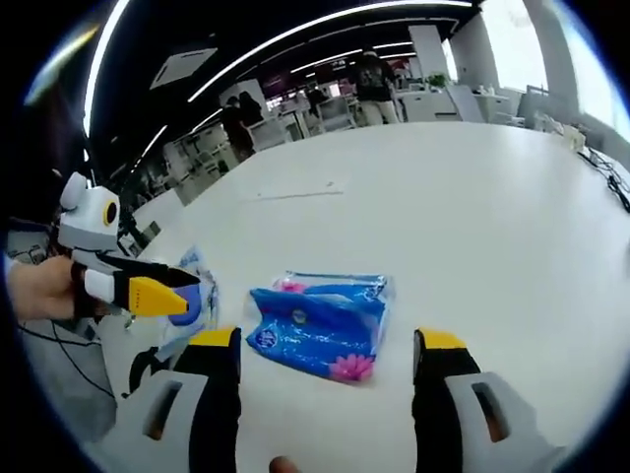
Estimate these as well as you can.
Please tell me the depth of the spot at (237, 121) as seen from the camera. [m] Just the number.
2.76
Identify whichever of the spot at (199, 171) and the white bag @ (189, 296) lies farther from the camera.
spot at (199, 171)
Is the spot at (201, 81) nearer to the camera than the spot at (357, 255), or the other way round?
spot at (357, 255)
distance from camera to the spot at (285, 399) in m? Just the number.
0.14
